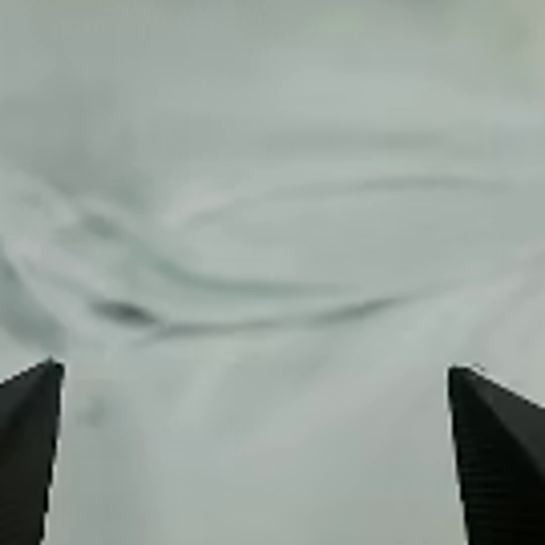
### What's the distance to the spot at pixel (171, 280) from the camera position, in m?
About 0.241 meters.

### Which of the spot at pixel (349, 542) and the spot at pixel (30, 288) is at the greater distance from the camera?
The spot at pixel (349, 542).

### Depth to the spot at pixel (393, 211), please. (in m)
About 0.264 meters.

